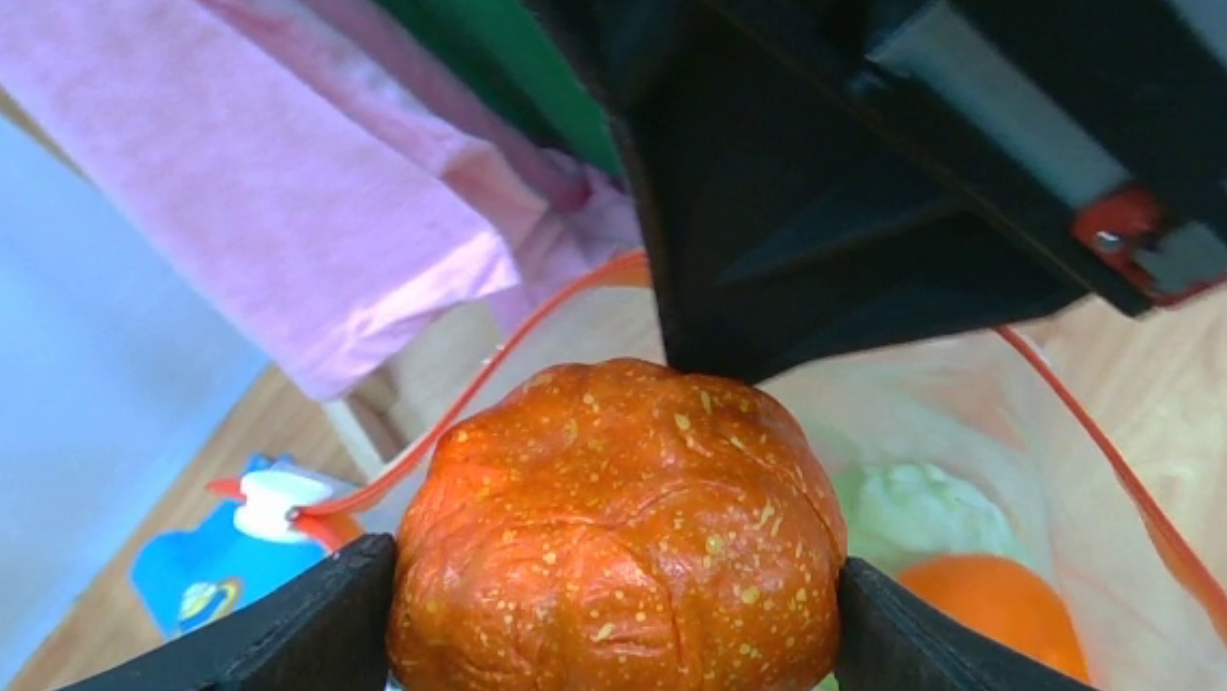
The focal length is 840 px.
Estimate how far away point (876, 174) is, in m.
0.105
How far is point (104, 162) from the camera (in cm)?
23.7
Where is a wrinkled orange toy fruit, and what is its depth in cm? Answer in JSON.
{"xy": [623, 539], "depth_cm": 11.7}
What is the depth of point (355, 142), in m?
0.244
